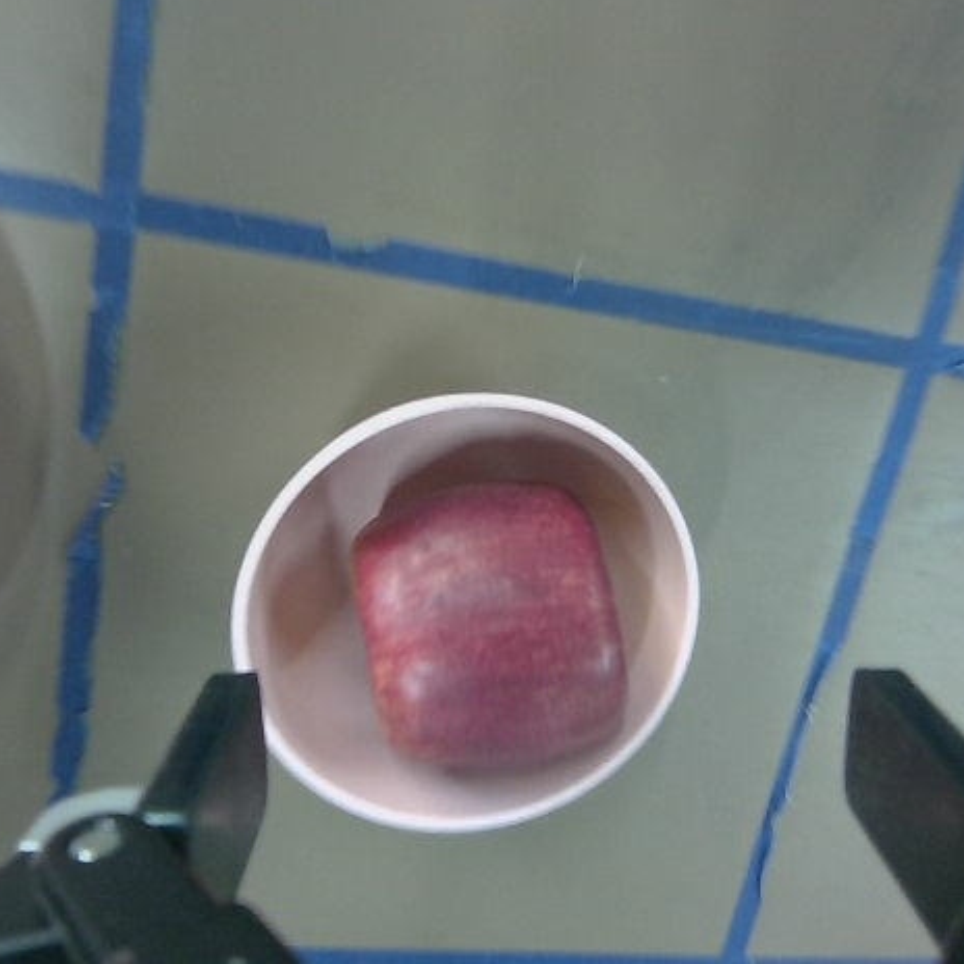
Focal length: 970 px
need width of the apple at pixel column 480, row 578 2.4 inches.
What's the distance to the bowl at pixel column 296, row 632 from the camera position? 10.3 inches.
